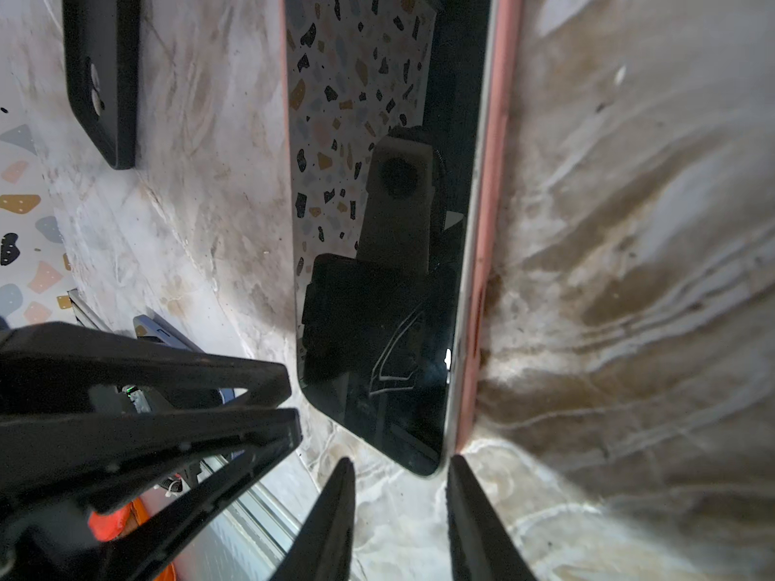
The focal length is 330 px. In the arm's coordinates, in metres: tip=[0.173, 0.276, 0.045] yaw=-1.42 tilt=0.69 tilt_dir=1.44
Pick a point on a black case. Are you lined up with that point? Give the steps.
Black case: at (100, 22)
Where the gripper would land if lowered straight down: (429, 441)
Offset right in the image ~ -0.240 m
Offset up in the image ~ 0.164 m
Image right, in the arm's axes = (cos(yaw), sin(yaw)) = (cos(-1.42), sin(-1.42)) = (0.150, -0.989)
Image up, in the arm's axes = (-sin(yaw), cos(yaw)) = (0.989, 0.150)
Move = offset right * image right + offset up * image up = -0.240 * (0.150, -0.989) + 0.164 * (0.989, 0.150) = (0.126, 0.262) m
Goal = tip + move = (0.173, 0.276) + (0.126, 0.262) = (0.299, 0.538) m
Distance to move = sqrt(0.126**2 + 0.262**2) = 0.291 m
Lined up (within 0.02 m)? 0.291 >= 0.02, so no
